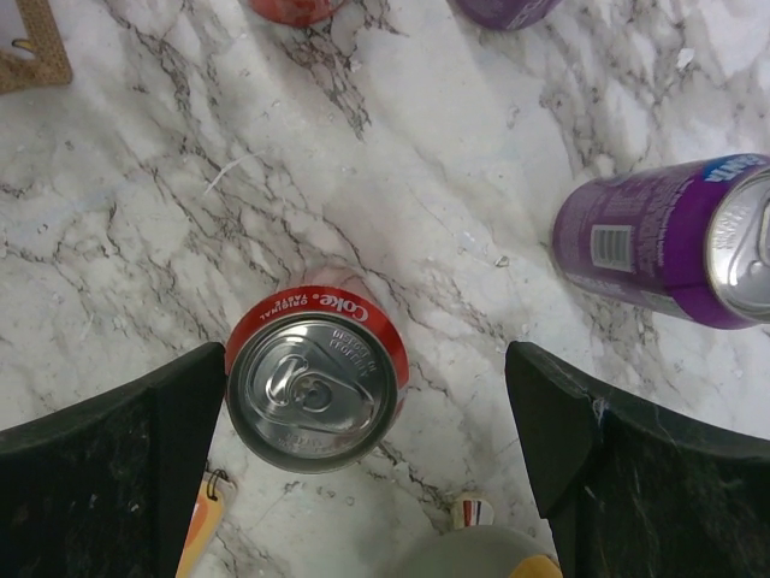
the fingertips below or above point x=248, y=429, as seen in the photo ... above
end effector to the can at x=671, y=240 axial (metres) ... 0.038
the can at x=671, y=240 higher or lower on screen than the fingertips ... higher
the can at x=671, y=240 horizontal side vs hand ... right
